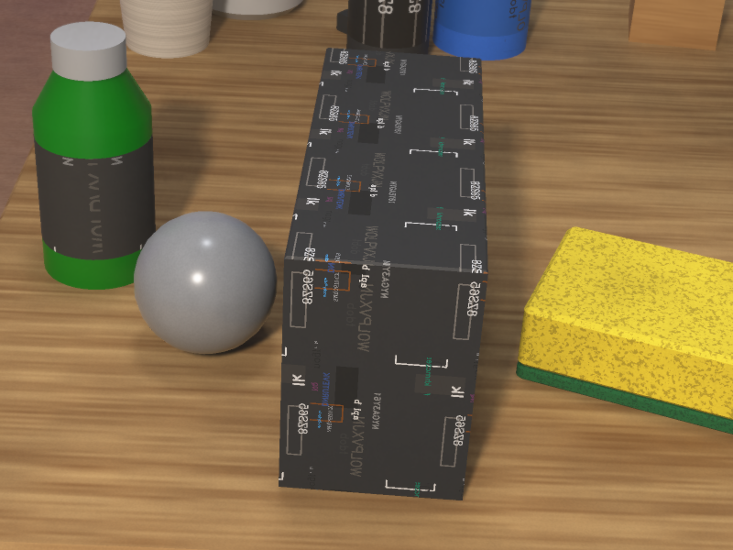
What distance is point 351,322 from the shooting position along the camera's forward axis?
469mm

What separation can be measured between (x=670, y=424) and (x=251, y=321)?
0.548 ft

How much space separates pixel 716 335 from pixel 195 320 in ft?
0.652

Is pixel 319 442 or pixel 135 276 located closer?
pixel 319 442

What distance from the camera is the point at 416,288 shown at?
46.0cm

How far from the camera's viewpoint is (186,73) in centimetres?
80.4

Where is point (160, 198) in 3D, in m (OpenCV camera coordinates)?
(-0.098, -0.037, 0.681)

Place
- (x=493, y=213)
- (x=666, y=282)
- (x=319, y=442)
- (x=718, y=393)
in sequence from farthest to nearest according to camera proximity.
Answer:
(x=493, y=213), (x=666, y=282), (x=718, y=393), (x=319, y=442)

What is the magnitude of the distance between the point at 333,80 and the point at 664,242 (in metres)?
0.192

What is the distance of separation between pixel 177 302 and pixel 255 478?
7.6 cm

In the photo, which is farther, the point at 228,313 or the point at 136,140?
the point at 136,140

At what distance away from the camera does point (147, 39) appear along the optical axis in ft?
2.673

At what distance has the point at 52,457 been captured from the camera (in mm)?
516

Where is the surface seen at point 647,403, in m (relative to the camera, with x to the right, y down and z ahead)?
(0.109, 0.050, 0.554)

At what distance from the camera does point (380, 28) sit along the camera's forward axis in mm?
805

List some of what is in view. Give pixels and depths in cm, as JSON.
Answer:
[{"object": "ball", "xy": [205, 282], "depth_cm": 53.9}]

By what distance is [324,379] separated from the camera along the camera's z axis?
482mm

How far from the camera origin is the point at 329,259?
45.7 centimetres
